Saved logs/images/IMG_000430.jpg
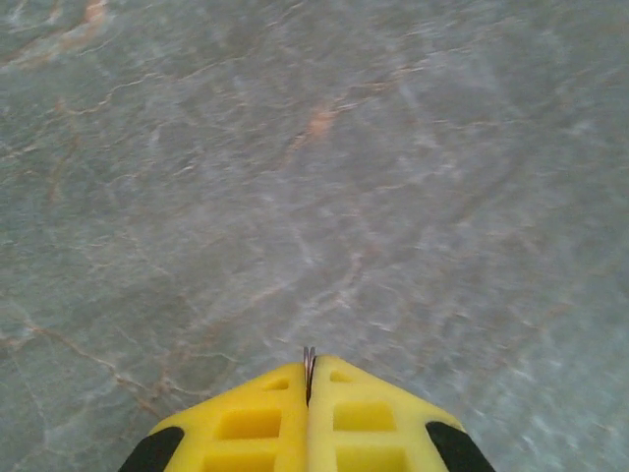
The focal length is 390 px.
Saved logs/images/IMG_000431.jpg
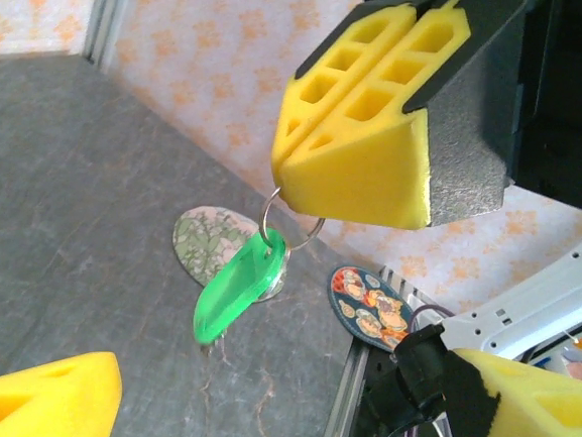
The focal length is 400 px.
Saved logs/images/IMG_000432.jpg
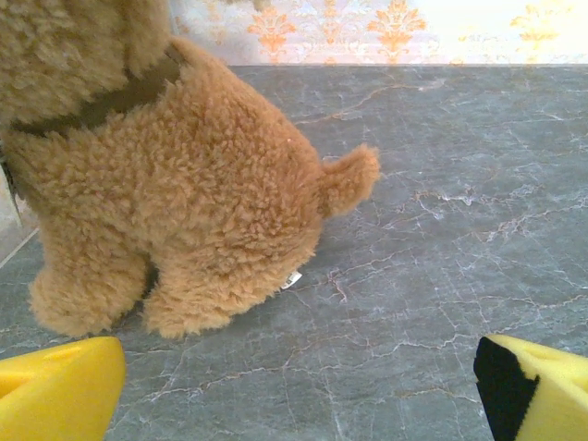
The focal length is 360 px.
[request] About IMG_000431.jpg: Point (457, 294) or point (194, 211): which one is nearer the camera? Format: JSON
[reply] {"result": "point (194, 211)"}
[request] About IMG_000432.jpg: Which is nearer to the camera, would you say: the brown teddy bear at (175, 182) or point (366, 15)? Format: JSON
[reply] {"result": "brown teddy bear at (175, 182)"}
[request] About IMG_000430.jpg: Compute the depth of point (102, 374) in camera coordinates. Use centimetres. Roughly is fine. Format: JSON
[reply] {"result_cm": 15}
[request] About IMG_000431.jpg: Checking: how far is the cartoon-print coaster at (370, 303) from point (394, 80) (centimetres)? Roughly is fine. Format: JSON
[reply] {"result_cm": 60}
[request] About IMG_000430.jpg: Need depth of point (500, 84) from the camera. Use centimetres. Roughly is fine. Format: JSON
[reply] {"result_cm": 26}
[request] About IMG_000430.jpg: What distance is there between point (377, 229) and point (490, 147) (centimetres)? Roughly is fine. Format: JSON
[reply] {"result_cm": 10}
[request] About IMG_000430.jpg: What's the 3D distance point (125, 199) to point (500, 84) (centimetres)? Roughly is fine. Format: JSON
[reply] {"result_cm": 24}
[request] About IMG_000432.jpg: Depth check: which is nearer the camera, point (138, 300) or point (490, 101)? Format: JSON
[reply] {"result": "point (138, 300)"}
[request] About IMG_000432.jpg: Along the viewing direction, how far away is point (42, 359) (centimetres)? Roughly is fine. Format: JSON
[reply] {"result_cm": 8}
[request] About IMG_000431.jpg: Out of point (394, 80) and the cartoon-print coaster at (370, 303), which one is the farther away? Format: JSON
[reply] {"result": "cartoon-print coaster at (370, 303)"}
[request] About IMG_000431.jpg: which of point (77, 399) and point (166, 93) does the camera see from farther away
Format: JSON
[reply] {"result": "point (166, 93)"}
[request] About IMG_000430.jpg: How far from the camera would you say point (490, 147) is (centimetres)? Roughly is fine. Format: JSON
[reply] {"result_cm": 24}
